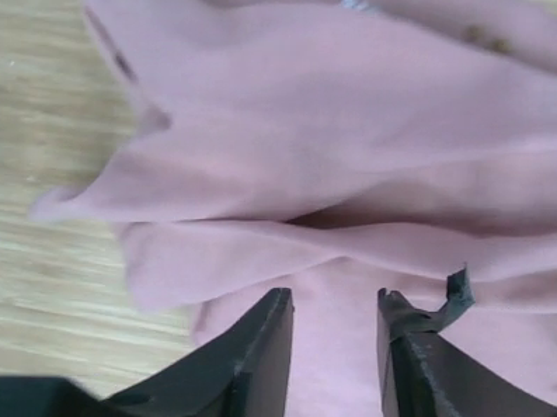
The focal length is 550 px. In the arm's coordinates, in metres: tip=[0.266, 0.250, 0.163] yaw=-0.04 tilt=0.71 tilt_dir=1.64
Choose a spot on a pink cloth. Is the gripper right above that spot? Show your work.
Pink cloth: at (330, 150)
Spot straight below the gripper: (359, 240)
Gap right in the image: about -0.014 m
Gap up in the image: about 0.041 m
Image right, in the arm's axes = (cos(yaw), sin(yaw)) = (cos(-0.04), sin(-0.04)) = (0.999, -0.040)
Image up, in the arm's axes = (-sin(yaw), cos(yaw)) = (0.040, 0.999)
Move = gap right * image right + gap up * image up = -0.014 * (0.999, -0.040) + 0.041 * (0.040, 0.999) = (-0.012, 0.042) m
Goal = tip + move = (0.266, 0.250) + (-0.012, 0.042) = (0.254, 0.292) m
Distance to move = sqrt((-0.012)^2 + 0.042^2) = 0.044 m
Lined up (within 0.02 m)? 0.044 >= 0.02, so no
